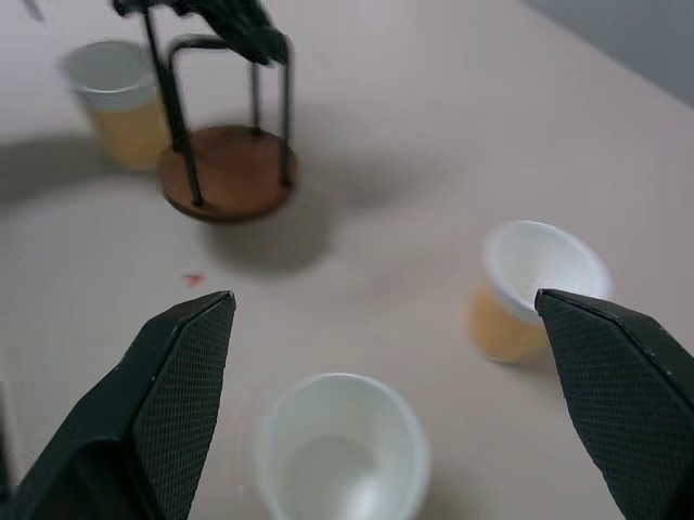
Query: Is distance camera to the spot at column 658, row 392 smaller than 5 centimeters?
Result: No.
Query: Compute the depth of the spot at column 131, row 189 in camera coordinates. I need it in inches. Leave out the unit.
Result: 14.2
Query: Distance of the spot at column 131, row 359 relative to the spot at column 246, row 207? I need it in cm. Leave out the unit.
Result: 23.7
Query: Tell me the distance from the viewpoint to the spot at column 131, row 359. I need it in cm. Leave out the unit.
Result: 6.8
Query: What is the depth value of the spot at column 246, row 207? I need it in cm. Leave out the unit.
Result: 29.7
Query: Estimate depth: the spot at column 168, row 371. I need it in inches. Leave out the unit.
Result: 2.6
